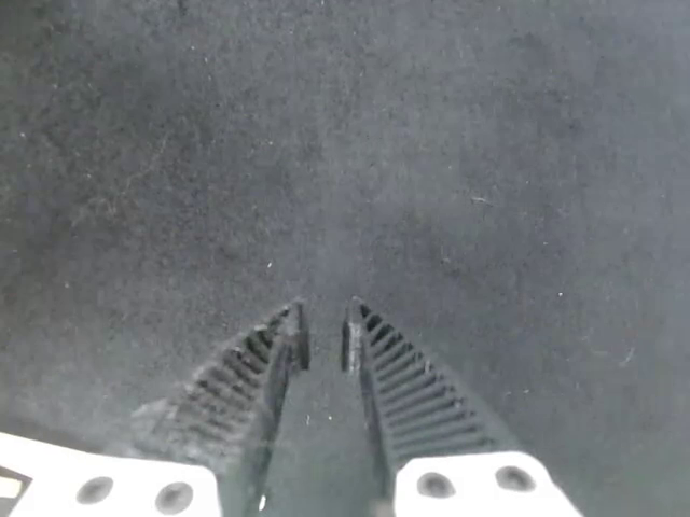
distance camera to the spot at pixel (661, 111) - 20.8 centimetres
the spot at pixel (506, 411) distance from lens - 19.7 centimetres
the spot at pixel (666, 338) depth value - 20.8 centimetres
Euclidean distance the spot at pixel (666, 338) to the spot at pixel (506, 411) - 7.8 centimetres
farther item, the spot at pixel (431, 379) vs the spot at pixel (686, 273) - the spot at pixel (686, 273)
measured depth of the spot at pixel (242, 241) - 18.0 centimetres
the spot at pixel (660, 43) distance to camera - 20.9 centimetres
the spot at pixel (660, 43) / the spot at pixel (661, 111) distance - 2.9 centimetres
